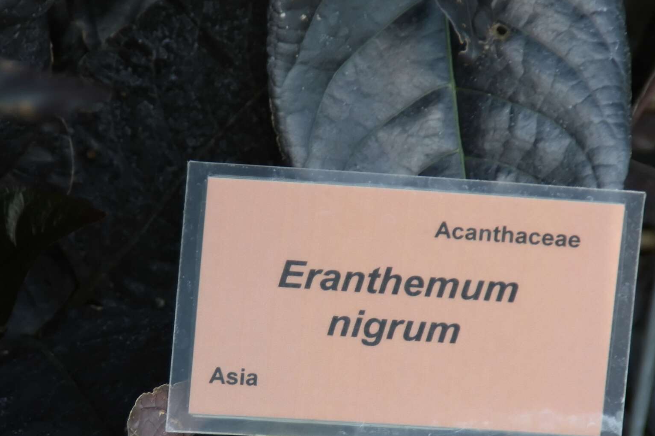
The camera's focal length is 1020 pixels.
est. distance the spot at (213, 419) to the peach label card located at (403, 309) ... 5.1 cm
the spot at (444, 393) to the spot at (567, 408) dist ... 2.9 cm
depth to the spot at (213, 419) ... 23.6 cm
